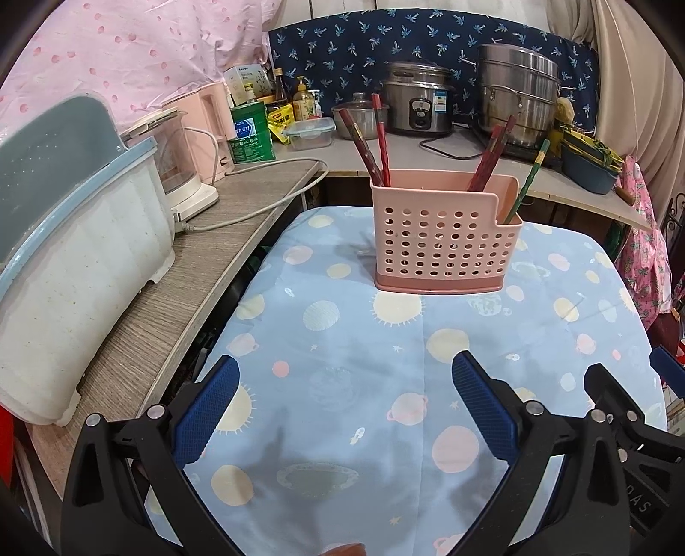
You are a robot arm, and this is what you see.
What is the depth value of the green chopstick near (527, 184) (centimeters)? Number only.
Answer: 25.9
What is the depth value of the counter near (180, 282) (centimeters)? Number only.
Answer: 30.8
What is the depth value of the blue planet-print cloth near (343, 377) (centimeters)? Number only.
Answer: 26.6
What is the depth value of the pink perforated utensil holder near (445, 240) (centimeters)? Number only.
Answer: 28.1
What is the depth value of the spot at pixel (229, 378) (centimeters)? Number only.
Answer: 9.8
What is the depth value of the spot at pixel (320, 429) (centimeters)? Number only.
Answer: 22.6
